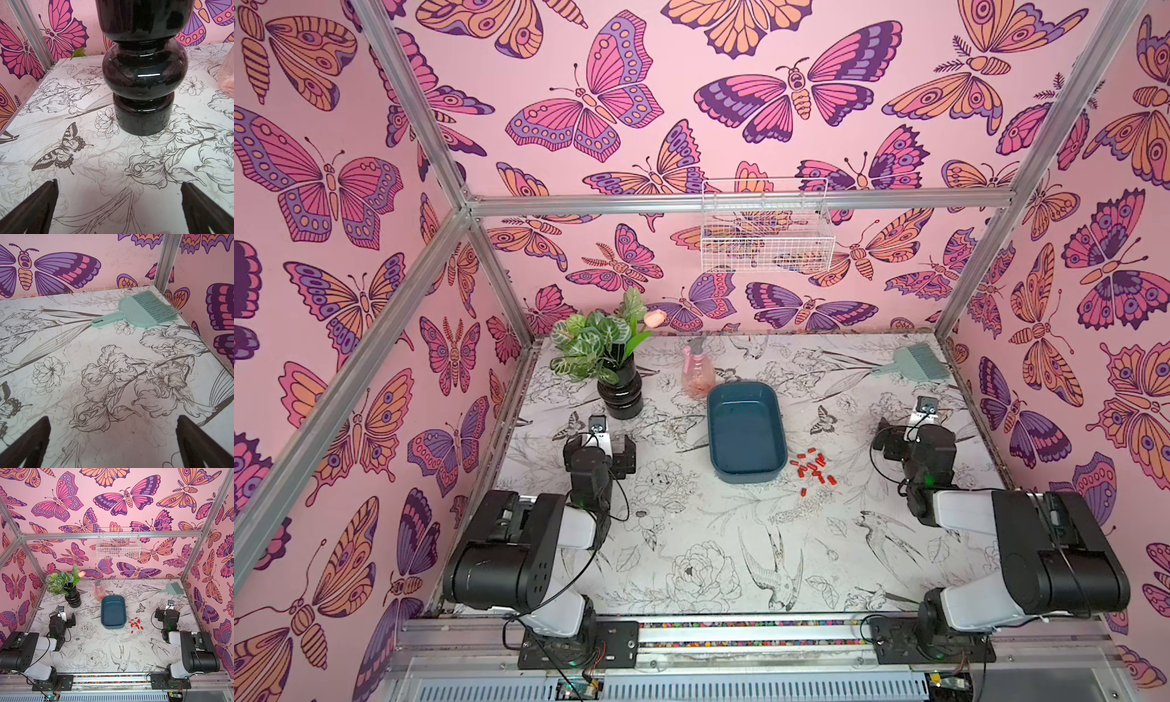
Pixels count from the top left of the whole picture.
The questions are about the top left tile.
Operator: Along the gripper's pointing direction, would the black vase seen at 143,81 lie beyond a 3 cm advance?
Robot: yes
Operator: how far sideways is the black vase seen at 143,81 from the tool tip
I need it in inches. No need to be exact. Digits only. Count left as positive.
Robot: -1
